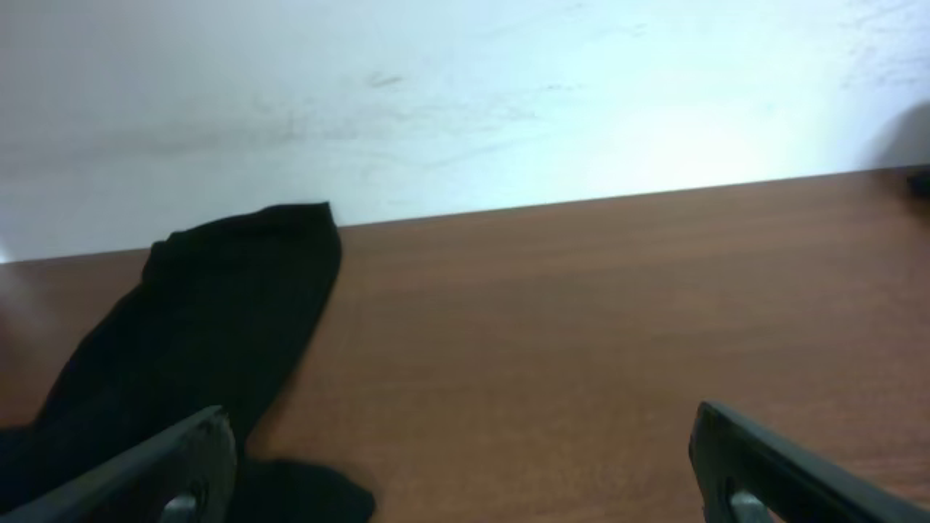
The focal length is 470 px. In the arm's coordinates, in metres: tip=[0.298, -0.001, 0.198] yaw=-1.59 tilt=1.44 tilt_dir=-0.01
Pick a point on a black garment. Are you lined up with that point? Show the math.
Black garment: at (204, 334)
Going straight down, the gripper lands: below the image
Gap right in the image ≈ -0.254 m
Gap up in the image ≈ 0.257 m
Image right, in the arm's axes = (cos(yaw), sin(yaw)) = (cos(-1.59), sin(-1.59)) = (-0.019, -1.000)
Image up, in the arm's axes = (-sin(yaw), cos(yaw)) = (1.000, -0.019)
Move = gap right × image right + gap up × image up = -0.254 × (-0.019, -1.000) + 0.257 × (1.000, -0.019) = (0.262, 0.249) m
Goal = tip + move = (0.298, -0.001) + (0.262, 0.249) = (0.560, 0.248) m
Distance to move = √(0.262² + 0.249²) = 0.361 m
Lined up (within 0.02 m)? 0.361 ≥ 0.02, so no
